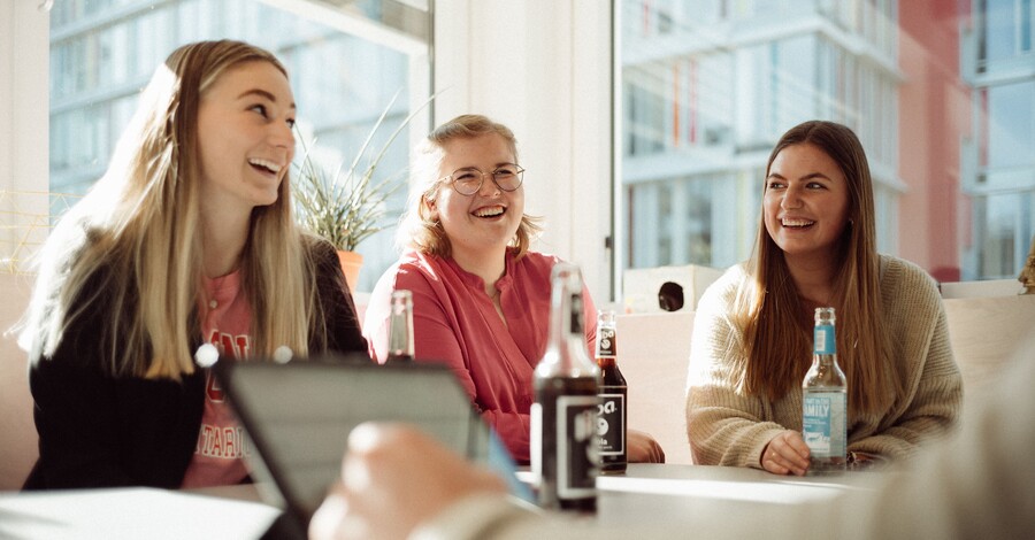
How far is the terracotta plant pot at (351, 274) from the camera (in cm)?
253.5
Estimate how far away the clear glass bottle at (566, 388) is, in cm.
86.1
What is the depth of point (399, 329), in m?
1.16
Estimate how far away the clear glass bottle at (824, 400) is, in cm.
143.1
